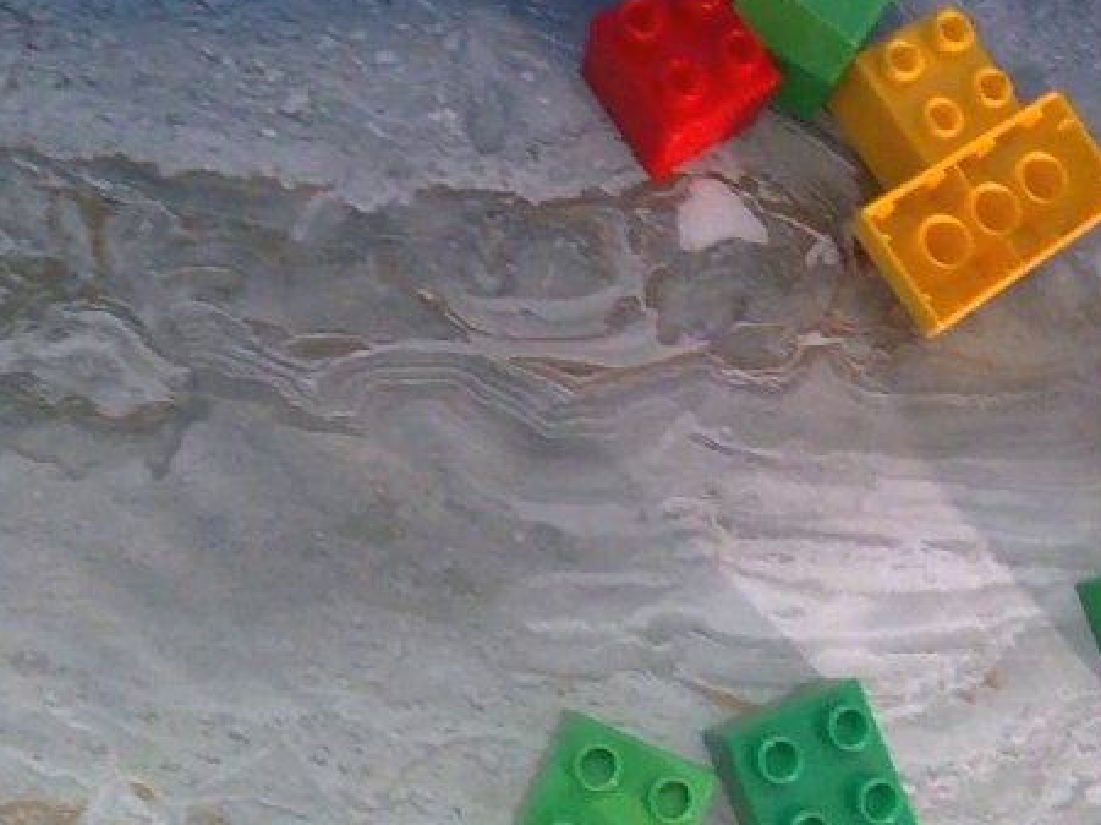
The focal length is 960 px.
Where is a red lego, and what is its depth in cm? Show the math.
Location: (676, 67)
Edges: (609, 111), (742, 24)
Size in the image = √((742 − 609)² + (111 − 24)²) = 159 px
True size ≈ 3.5 cm
Depth = focal length × true size ÷ size in the image = 960 × 3.5 ÷ 159 = 21.1 cm
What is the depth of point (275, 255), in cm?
20.4
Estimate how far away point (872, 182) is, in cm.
23.8
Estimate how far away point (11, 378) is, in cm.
19.0
